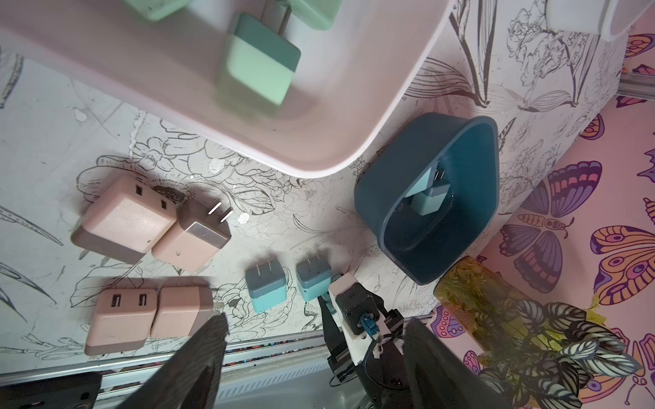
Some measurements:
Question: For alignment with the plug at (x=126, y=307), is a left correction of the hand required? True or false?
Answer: True

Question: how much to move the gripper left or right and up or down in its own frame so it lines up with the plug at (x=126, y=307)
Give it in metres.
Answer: 0.155 m to the left; 0.069 m down

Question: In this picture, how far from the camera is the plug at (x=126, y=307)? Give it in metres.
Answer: 0.187 m

